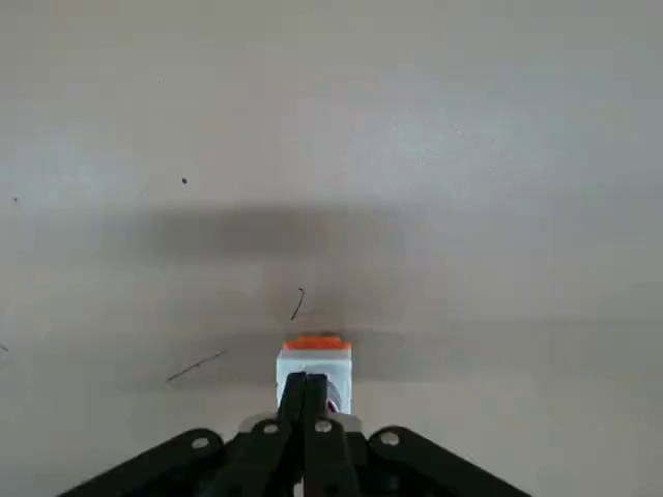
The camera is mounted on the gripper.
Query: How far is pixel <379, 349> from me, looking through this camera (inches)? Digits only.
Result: 9.5
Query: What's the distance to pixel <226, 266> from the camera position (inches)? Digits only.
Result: 9.4
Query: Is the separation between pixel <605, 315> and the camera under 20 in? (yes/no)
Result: yes
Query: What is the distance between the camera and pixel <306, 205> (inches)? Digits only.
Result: 9.1
